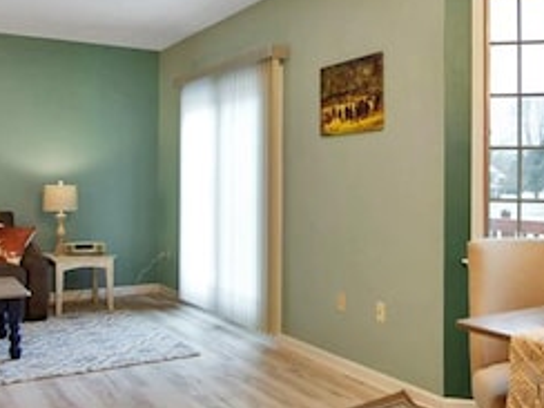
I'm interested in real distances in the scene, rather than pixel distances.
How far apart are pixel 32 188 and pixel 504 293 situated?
5.00m

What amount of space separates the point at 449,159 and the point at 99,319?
345 cm

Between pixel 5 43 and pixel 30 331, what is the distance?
9.06ft

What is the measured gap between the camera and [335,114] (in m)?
3.93

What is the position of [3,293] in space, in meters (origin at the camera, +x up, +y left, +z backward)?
(-0.56, 1.70, -4.33)

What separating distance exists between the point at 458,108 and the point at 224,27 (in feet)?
9.33

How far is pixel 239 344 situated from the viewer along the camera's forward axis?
4599 millimetres

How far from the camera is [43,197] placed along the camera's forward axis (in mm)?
6260

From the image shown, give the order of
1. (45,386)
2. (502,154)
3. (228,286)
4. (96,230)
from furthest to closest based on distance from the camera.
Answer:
(96,230)
(228,286)
(45,386)
(502,154)

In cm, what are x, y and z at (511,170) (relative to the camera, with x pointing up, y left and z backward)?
(17, -124, -311)

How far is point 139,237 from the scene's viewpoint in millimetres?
6722

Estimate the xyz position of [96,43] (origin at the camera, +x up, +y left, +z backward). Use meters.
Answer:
(1.61, 1.70, -6.46)

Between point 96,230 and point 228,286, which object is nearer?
point 228,286

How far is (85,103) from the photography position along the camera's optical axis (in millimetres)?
6453

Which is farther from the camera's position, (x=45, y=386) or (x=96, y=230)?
(x=96, y=230)

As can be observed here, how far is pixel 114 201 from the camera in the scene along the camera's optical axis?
662 centimetres

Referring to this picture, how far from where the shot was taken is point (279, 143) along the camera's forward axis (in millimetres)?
4485

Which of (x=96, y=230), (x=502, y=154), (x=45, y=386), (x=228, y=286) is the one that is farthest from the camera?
(x=96, y=230)

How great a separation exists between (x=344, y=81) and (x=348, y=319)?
1468mm

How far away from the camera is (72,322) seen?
5367 mm

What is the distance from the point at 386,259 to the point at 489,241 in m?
1.07

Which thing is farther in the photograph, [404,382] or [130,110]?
[130,110]

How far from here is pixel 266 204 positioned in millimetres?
4560
